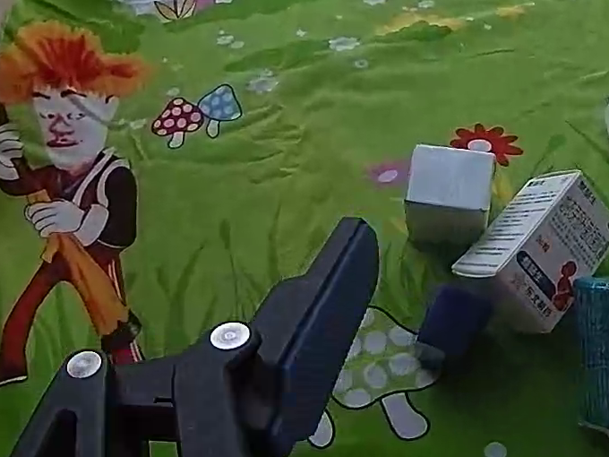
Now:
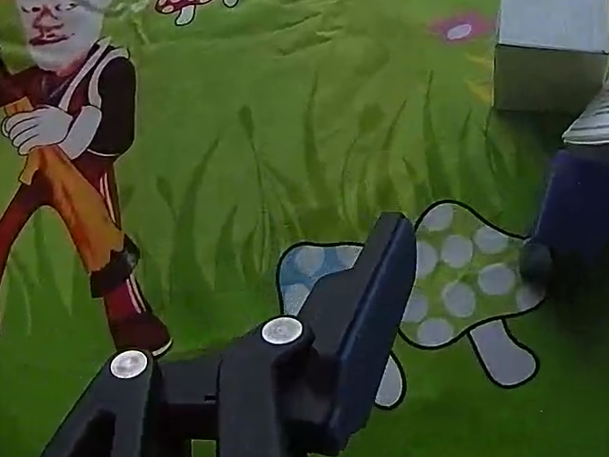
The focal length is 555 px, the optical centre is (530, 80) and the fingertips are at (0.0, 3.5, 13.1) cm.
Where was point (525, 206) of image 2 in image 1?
[422, 317]
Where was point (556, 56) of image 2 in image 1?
[447, 211]
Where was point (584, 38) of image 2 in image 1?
[468, 198]
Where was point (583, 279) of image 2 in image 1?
[465, 368]
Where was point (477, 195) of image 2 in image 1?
[392, 304]
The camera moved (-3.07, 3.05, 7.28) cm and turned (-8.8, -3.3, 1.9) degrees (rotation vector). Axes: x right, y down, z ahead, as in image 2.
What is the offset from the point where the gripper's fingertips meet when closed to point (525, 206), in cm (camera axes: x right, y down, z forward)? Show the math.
Same point in image 1: (422, 317)
Lens distortion: too large to triangulate
Depth by eye ≈ 19.8 cm
Right of the camera = (x - centre x) * depth / focal length = (525 - 530) * 19.8 / 555 = -0.2 cm
Down from the camera = (y - centre y) * depth / focal length = (206 - 80) * 19.8 / 555 = 4.5 cm
Offset = (right, down, depth) - fingertips = (-0.2, 4.5, 19.8) - (0.0, 3.5, 13.1) = (-0.2, 1.0, 6.7) cm
Between the fingers? no
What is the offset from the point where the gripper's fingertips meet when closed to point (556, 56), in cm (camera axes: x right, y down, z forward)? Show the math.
Same point in image 1: (447, 211)
Lens distortion: small
With the camera's turn undone = (447, 211) rotated by (8.8, 3.3, -1.9) degrees = (484, 125)
Parallax in x = 484 - 556 = -72 px
Pixels from centre = 484 - 530 = -46 px
Depth = (focal length * move right - pixels from centre * move ahead) / parallax = (555 * (-3.07) - (-46) * 7.28) / (-72) = (-1703.85 - (-334.88)) / (-72) = -1368.97 / (-72) = 19.0 cm
Right of the camera = (x - centre x) * depth / focal length = (556 - 530) * 19.0 / 555 = 0.9 cm
Down from the camera = (y - centre y) * depth / focal length = (56 - 80) * 19.0 / 555 = -0.8 cm
Offset = (right, down, depth) - fingertips = (0.9, -0.8, 19.0) - (0.0, 3.5, 13.1) = (0.9, -4.3, 5.9) cm
Between the fingers? no
